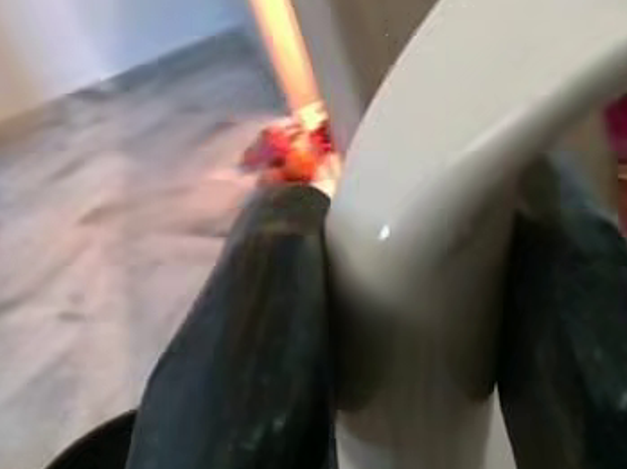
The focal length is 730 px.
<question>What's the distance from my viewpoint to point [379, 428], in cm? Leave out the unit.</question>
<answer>8.7</answer>
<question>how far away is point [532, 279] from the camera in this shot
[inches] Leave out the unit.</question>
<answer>2.6</answer>
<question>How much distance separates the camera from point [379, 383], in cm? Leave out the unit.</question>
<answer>8.0</answer>
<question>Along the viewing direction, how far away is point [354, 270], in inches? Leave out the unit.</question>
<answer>2.9</answer>
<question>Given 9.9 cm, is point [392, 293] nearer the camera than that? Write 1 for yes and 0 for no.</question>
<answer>1</answer>
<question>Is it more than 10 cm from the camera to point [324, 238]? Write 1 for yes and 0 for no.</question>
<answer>0</answer>
